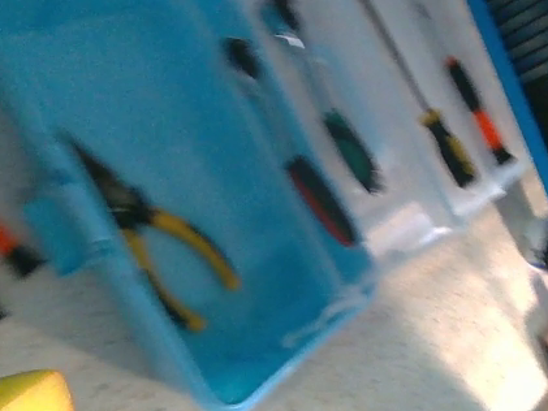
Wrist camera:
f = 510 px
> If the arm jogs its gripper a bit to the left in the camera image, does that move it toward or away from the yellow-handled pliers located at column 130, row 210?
toward
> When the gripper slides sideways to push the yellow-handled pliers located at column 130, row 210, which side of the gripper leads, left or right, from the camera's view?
left
